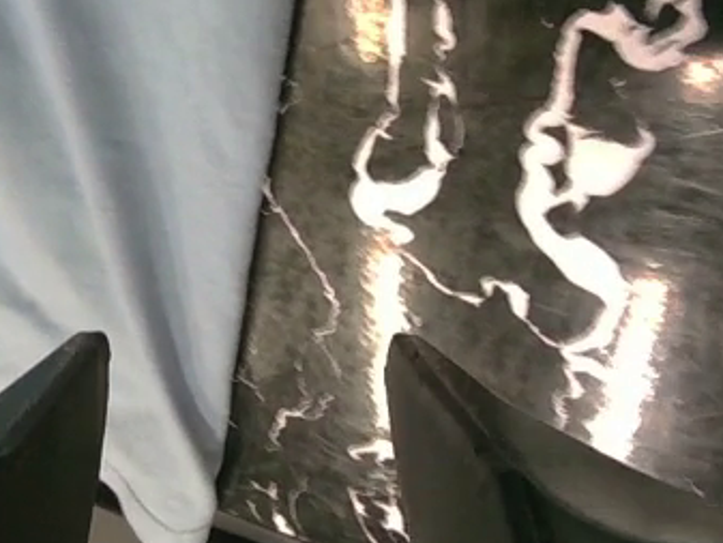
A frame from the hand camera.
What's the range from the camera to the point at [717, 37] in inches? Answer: 5.9
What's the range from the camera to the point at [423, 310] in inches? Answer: 8.8
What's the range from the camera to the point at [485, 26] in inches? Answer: 6.4
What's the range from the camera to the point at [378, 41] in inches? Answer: 6.8
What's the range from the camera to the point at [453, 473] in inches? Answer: 4.2
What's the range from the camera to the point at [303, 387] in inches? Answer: 10.5
